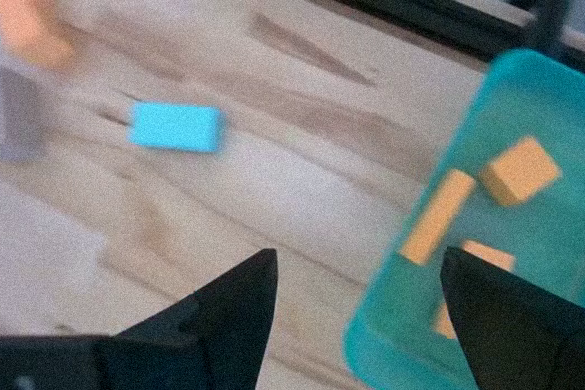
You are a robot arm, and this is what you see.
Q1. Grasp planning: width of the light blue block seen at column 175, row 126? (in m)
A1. 0.033 meters

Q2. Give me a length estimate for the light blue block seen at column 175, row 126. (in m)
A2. 0.066 meters

